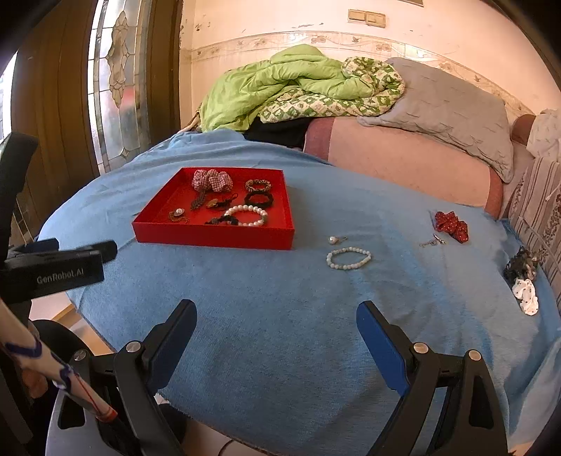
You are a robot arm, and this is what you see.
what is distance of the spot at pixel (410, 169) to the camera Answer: 58.6 centimetres
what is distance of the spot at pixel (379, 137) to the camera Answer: 59.7 centimetres
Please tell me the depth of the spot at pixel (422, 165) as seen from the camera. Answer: 56.2 centimetres
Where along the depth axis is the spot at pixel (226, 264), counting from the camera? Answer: 26.9 centimetres
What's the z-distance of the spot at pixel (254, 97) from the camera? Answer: 69.0 centimetres
